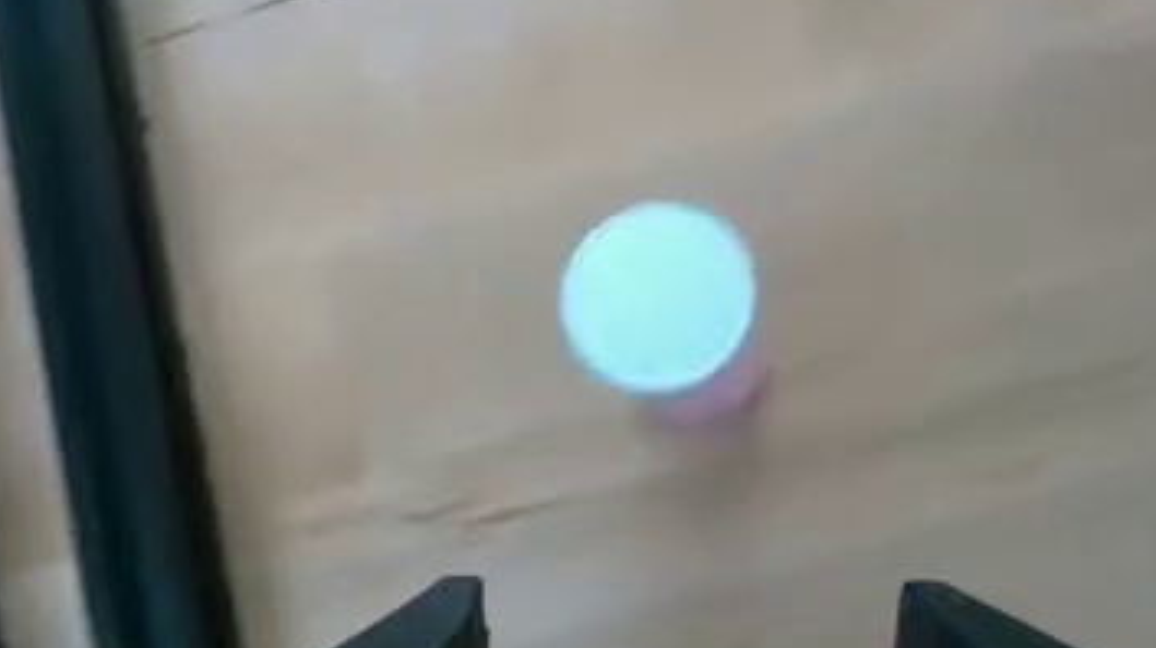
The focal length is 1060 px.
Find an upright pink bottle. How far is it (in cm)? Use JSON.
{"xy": [659, 309], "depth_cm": 14.5}
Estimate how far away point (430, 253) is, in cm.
21.9
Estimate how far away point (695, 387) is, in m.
0.147
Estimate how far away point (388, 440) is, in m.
0.217
